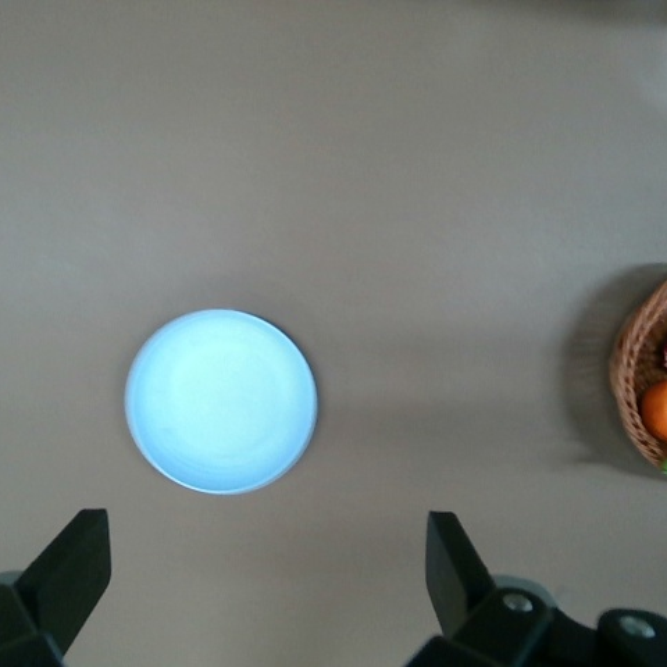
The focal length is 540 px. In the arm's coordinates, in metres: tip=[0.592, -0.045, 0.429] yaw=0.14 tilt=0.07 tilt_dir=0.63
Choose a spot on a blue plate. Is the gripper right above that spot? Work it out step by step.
Blue plate: pixel (221, 388)
Where the gripper would land: (270, 375)
Gap right in the image ≈ -0.053 m
Gap up in the image ≈ -0.014 m
Image right, in the arm's axes = (cos(yaw), sin(yaw)) = (cos(0.14), sin(0.14)) = (0.990, 0.140)
Image up, in the arm's axes = (-sin(yaw), cos(yaw)) = (-0.140, 0.990)
Move = gap right × image right + gap up × image up = -0.053 × (0.990, 0.140) + (-0.014) × (-0.140, 0.990) = (-0.051, -0.021) m
Target = tip + move = (0.592, -0.045) + (-0.051, -0.021) = (0.541, -0.066) m
Length of the move = √((-0.051)² + (-0.021)²) = 0.055 m
Lined up (within 0.02 m)? 0.055 ≥ 0.02, so no
